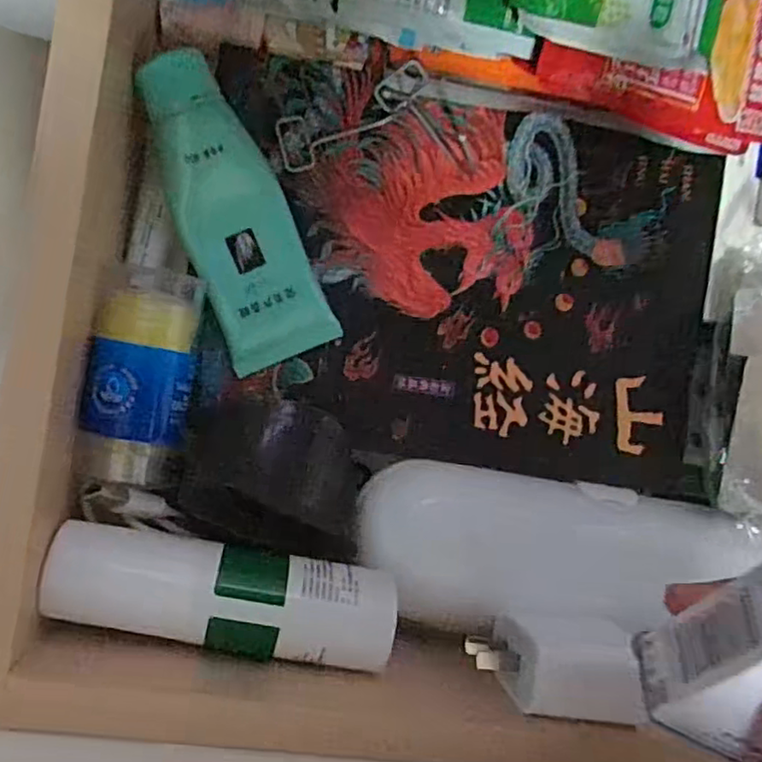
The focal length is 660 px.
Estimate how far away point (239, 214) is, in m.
0.238
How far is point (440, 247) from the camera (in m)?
0.267
